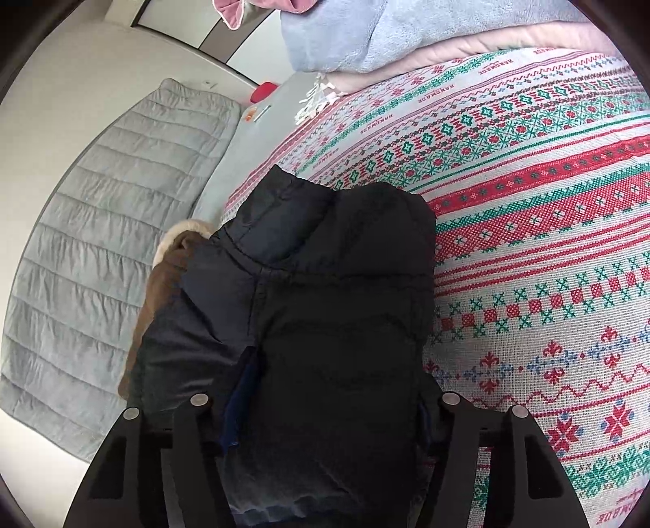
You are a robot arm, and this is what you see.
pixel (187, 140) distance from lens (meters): 0.88
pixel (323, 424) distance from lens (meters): 0.08
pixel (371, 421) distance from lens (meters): 0.08
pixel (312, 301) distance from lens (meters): 0.11
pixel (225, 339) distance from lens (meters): 0.12
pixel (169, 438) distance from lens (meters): 0.06
